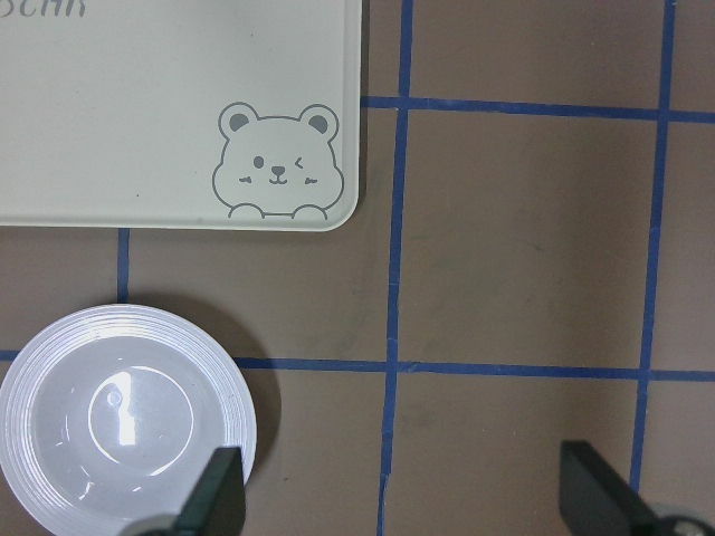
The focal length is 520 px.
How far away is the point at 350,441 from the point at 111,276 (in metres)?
0.266

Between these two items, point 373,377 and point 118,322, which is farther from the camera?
point 373,377

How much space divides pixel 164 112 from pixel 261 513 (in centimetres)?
37.8

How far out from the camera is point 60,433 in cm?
45.6

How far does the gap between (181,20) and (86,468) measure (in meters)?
0.407

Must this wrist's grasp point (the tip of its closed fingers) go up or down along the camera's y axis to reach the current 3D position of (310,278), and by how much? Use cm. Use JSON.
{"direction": "up", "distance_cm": 4.7}

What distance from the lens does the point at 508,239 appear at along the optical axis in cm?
47.3

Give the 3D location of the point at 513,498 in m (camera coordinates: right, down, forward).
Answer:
(0.142, 0.223, 0.491)

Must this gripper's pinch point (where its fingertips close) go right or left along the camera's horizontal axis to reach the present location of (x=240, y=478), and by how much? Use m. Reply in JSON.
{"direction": "left", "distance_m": 0.045}

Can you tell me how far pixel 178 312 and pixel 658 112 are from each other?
474mm

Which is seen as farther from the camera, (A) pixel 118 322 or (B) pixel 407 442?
(B) pixel 407 442

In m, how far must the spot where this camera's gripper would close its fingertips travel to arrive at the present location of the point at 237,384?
0.315

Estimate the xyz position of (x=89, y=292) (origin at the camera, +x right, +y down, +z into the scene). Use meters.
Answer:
(-0.248, 0.025, 0.466)

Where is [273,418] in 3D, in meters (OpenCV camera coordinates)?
(-0.084, 0.143, 0.479)

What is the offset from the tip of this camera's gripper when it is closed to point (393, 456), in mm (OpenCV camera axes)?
(17, 120, 325)

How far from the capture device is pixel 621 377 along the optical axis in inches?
19.12

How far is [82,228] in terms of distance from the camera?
0.460 metres

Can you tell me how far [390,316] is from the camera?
18.70 inches

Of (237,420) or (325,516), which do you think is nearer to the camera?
(237,420)

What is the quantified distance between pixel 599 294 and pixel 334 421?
273 millimetres

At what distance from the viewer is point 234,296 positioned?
469mm

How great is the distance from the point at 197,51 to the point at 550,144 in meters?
0.325

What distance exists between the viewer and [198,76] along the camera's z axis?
17.83 inches

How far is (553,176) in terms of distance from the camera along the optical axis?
1.542 ft

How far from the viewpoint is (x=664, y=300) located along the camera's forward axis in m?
0.481
